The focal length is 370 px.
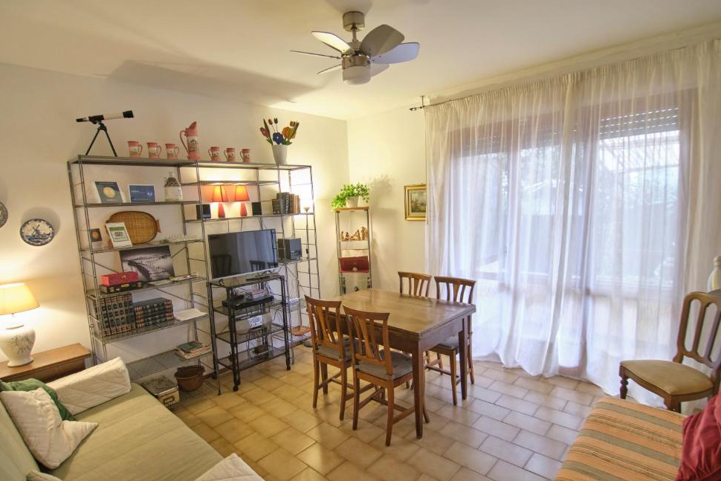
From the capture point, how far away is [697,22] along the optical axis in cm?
248

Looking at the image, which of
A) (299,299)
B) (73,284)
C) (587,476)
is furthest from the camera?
(299,299)

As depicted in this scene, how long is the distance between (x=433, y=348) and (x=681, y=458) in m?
1.72

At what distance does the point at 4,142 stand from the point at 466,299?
13.3 feet

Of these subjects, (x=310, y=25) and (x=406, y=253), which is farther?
(x=406, y=253)

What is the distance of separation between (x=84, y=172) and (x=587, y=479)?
3.77 metres

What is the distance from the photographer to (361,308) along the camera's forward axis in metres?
3.01

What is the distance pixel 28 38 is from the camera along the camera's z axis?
2253mm

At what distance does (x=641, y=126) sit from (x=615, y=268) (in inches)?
42.8

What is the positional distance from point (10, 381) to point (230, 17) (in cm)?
267

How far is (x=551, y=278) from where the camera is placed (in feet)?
10.7

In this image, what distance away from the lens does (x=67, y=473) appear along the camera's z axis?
1.78 m

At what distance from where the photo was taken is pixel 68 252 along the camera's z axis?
2.88m

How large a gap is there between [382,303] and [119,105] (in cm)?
276

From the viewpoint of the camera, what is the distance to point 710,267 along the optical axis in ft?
8.35

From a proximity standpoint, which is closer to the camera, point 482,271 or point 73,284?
point 73,284

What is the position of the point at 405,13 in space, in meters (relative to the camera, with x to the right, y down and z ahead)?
(0.27, -1.35, 2.19)

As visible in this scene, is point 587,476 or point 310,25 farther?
point 310,25

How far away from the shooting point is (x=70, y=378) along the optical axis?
2.38 metres

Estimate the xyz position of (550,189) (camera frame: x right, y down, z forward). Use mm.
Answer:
(1657, -440, 3208)

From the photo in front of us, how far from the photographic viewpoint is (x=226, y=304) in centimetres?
348

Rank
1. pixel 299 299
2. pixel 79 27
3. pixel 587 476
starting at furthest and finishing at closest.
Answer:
pixel 299 299 → pixel 79 27 → pixel 587 476

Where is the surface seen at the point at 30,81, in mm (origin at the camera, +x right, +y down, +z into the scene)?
(-2385, -1150, 2684)
